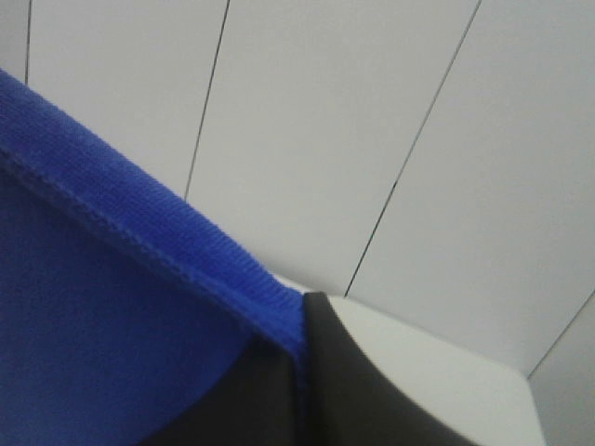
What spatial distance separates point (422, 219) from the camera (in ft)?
2.868

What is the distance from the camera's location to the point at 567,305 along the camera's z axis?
0.870 metres

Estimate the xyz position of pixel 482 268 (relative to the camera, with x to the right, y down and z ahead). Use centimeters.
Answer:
(35.0, 11.7, 88.3)

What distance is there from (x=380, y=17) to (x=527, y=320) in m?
0.626

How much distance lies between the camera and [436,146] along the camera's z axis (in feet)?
2.653

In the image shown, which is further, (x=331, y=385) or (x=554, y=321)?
(x=554, y=321)

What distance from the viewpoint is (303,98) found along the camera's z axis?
2.751 ft

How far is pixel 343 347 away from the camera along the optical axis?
90mm

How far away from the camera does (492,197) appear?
82.1cm

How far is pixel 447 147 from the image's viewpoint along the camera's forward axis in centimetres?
80.4

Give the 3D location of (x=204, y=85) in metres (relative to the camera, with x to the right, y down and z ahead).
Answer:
(-0.175, -0.231, 0.882)

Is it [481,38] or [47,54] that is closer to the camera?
[481,38]

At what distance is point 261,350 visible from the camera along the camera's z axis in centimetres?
8.8

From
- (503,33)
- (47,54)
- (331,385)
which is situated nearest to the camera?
(331,385)

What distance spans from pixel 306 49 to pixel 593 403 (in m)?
0.820

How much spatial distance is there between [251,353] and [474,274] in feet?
2.899

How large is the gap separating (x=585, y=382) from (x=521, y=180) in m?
0.409
